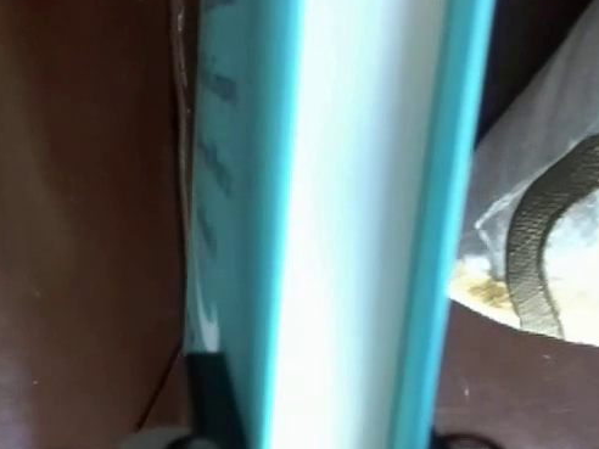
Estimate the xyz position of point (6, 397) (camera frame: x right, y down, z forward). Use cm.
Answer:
(-11.6, 6.9, 33.9)

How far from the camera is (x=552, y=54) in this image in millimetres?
369

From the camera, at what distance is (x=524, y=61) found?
0.376 m

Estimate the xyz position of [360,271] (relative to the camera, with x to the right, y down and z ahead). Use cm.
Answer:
(0.8, 0.7, 12.5)

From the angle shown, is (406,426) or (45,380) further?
(45,380)

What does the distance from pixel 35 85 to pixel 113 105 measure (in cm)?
2.8

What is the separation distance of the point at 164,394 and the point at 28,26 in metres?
0.156

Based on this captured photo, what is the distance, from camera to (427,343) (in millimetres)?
129

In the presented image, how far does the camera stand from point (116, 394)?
35.9cm

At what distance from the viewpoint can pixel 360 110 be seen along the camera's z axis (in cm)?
11.9

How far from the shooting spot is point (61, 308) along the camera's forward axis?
342 mm

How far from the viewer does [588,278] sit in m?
0.366

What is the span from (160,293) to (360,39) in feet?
0.796

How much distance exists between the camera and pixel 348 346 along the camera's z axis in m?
0.127

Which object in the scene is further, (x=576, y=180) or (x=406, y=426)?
(x=576, y=180)

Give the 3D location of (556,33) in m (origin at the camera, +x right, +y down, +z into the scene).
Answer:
(0.093, -0.070, 0.368)

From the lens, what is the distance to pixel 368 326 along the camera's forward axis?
127 millimetres

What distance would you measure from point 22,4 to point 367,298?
215 mm

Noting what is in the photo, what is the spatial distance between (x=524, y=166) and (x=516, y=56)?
1.68 inches
